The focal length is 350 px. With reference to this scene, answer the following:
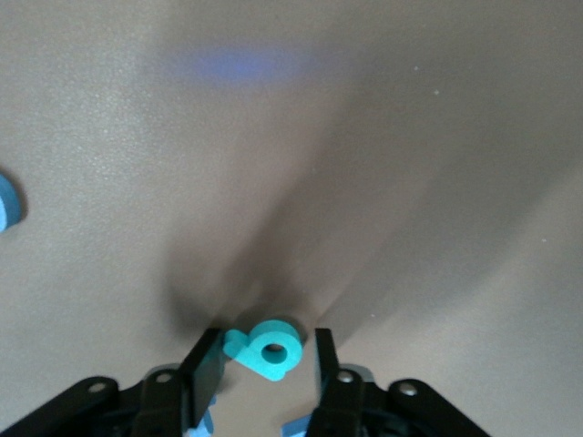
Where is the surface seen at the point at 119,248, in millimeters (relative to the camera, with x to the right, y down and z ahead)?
(-67, 11, 136)

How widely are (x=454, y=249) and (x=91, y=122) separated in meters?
0.15

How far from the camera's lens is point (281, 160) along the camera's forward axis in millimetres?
130

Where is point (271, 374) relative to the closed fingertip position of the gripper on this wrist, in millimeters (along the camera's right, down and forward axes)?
(1, 8, -10)

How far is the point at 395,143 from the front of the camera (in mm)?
132

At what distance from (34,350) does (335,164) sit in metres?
0.15

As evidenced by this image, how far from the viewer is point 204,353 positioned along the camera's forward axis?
13.3 centimetres

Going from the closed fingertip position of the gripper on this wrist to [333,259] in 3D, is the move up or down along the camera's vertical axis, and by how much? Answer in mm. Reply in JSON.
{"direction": "up", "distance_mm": 43}

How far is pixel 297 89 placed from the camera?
0.401 ft

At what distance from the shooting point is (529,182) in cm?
14.4

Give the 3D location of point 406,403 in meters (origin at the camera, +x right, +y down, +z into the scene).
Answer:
(0.033, 0.053, 0.101)

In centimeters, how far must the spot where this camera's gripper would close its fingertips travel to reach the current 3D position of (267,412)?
3.8

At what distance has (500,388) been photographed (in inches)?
7.31

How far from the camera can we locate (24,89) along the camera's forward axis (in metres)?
0.11

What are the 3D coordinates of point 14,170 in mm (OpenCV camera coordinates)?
(-98, -17, 122)

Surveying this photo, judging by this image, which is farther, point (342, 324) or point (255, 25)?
point (342, 324)

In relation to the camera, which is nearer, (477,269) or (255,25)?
(255,25)

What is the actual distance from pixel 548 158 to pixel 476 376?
113 mm

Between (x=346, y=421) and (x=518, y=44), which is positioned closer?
(x=346, y=421)

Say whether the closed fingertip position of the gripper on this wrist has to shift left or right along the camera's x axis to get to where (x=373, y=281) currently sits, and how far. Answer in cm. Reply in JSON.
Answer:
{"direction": "right", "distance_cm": 4.6}

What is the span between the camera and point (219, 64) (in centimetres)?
11.7

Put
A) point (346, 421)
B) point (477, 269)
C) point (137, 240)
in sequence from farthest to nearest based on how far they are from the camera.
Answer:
point (477, 269) → point (137, 240) → point (346, 421)

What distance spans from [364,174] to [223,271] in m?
0.07

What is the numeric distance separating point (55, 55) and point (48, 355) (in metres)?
0.12

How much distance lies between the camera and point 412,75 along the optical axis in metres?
0.12

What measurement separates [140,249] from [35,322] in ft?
0.18

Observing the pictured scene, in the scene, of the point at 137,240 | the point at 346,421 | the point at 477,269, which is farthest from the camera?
the point at 477,269
